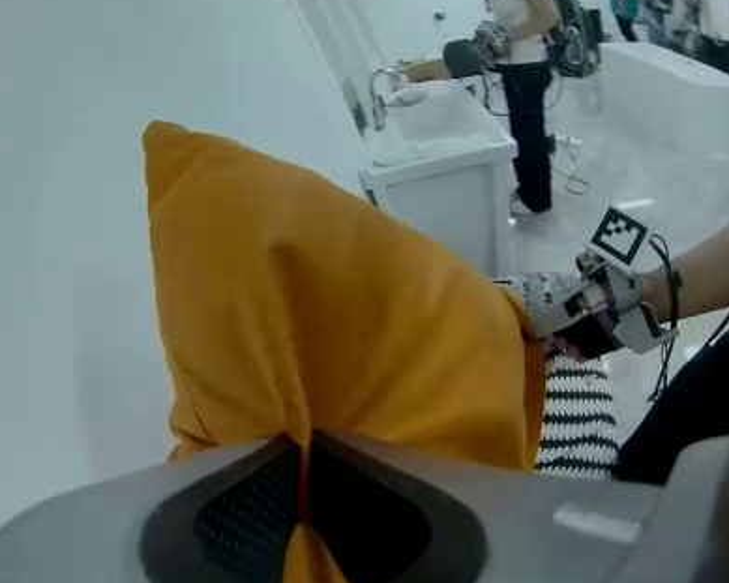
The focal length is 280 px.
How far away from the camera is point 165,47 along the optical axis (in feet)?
0.773

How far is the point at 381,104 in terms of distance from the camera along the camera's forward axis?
1.225 m

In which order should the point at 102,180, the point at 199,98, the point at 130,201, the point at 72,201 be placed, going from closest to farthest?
the point at 72,201, the point at 102,180, the point at 130,201, the point at 199,98

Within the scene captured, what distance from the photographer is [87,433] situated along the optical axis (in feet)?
0.468

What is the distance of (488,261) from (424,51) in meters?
4.233

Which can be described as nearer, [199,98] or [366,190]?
[199,98]

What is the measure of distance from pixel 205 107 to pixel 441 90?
5.280 ft

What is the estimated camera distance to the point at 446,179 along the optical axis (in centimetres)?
94.5

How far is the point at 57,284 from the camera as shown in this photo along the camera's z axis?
0.135 metres

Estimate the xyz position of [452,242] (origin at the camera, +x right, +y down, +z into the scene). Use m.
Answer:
(0.353, -0.192, 1.147)

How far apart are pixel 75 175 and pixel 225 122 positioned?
0.248 meters

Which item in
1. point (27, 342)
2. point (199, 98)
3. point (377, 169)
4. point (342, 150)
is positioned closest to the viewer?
point (27, 342)

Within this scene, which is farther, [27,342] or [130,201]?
[130,201]

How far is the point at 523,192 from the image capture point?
1.675 meters

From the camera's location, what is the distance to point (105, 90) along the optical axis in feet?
0.554

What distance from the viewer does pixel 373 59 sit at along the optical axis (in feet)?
7.890

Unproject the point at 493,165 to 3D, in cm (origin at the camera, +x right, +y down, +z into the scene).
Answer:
(43.4, -40.3, 89.2)

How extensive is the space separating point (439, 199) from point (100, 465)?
3.601ft

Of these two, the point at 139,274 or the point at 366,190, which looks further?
the point at 366,190

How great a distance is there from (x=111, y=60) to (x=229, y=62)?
23.4 cm

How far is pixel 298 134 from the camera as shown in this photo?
564 mm

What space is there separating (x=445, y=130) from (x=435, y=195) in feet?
1.379

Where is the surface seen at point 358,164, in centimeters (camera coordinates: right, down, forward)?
(-0.7, -45.4, 97.7)
